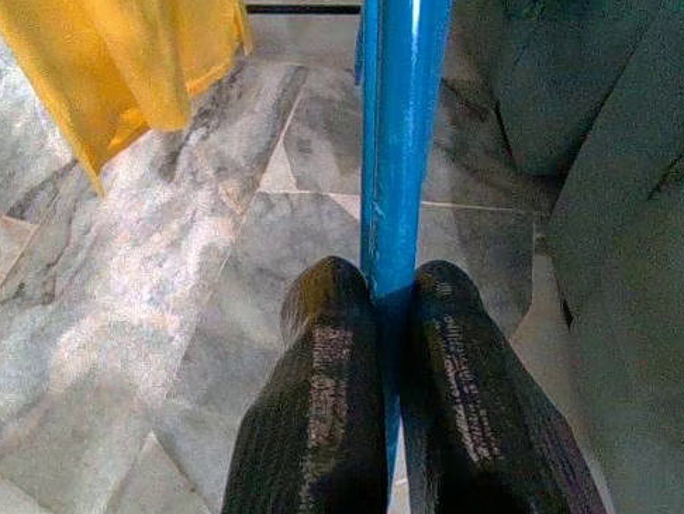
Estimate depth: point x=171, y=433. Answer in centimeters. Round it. 76 cm
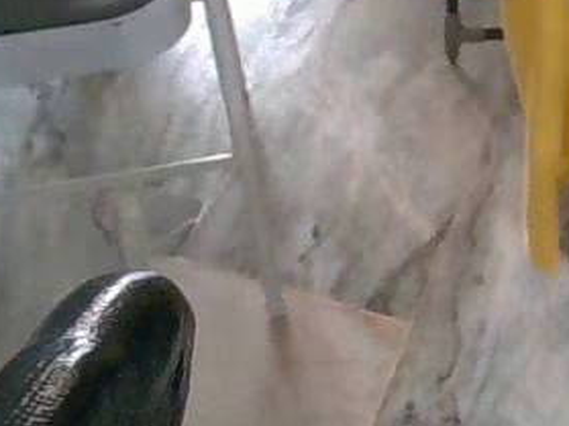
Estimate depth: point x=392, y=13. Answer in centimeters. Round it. 126 cm
